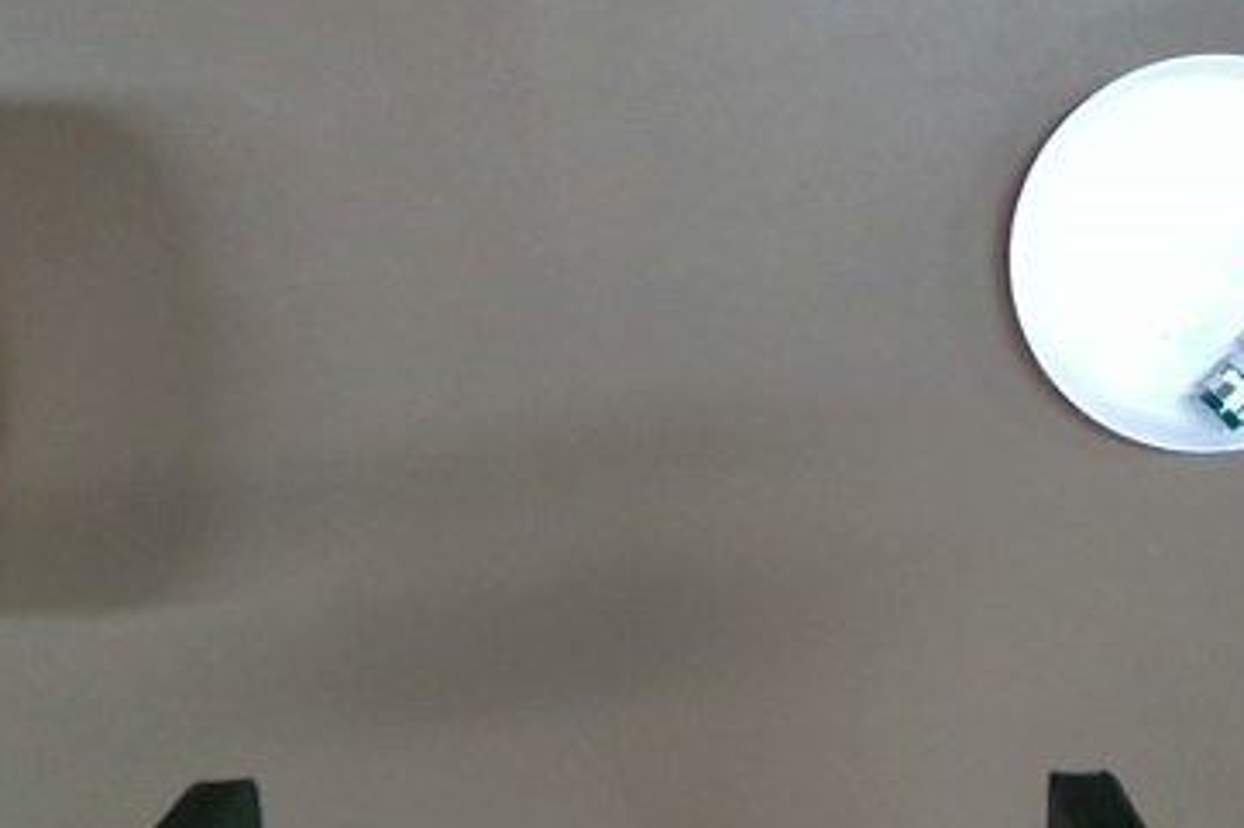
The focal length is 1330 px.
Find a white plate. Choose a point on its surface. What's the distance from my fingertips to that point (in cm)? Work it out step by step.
Where the fingertips would meet: at (655, 801), depth ≈ 16.4 cm
White plate: at (1211, 183), depth ≈ 62.5 cm
Forward = object depth - fingertip depth = 62.5 - 16.4 = 46.1 cm
Right of the fingertips ≈ 23.1 cm
Down from the fingertips ≈ -12.3 cm
Straight-line distance = √(forward² + right² + down²) = √(46.1² + 23.1² + (-12.3)²) = 53.0 cm
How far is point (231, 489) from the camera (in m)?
0.660
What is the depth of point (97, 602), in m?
0.668
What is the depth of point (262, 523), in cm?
66.1
